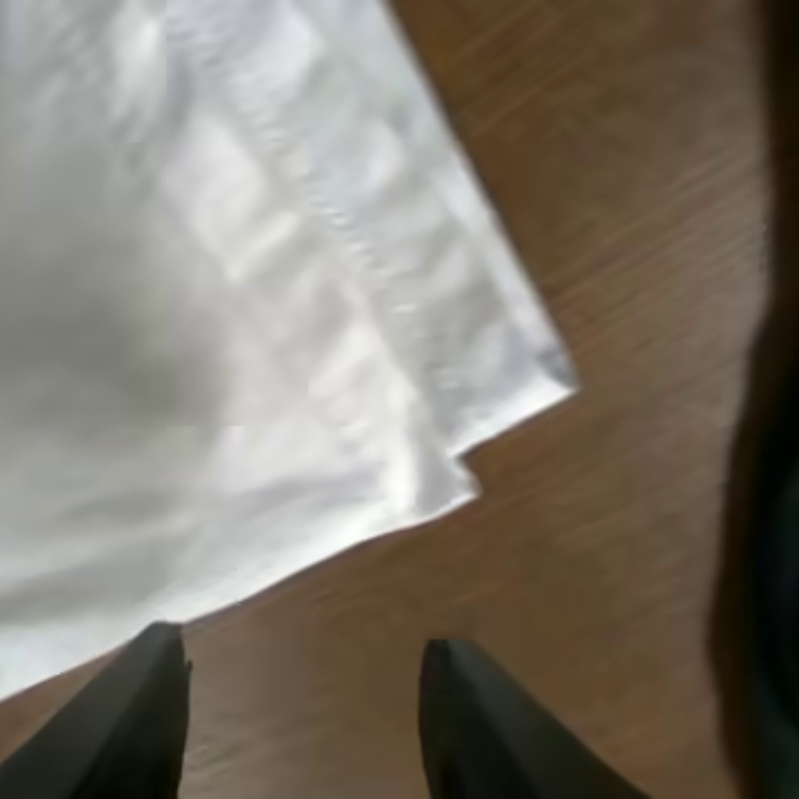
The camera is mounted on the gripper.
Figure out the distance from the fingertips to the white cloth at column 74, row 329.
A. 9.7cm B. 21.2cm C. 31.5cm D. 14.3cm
A
